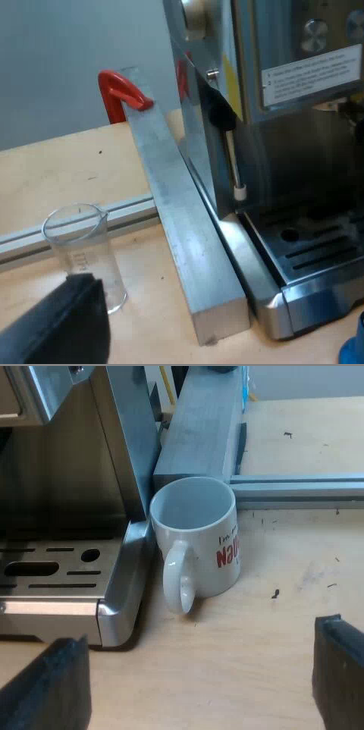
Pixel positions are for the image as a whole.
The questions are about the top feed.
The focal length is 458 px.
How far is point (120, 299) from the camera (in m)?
0.486
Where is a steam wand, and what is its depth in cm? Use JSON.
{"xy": [233, 151], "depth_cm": 44.0}
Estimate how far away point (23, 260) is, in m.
0.541
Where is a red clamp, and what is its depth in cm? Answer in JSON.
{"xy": [123, 95], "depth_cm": 73.5}
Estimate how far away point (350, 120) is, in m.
0.351
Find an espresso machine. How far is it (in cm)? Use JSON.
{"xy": [320, 68], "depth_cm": 29.8}
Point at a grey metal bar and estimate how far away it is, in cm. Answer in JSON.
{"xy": [187, 227], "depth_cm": 48.9}
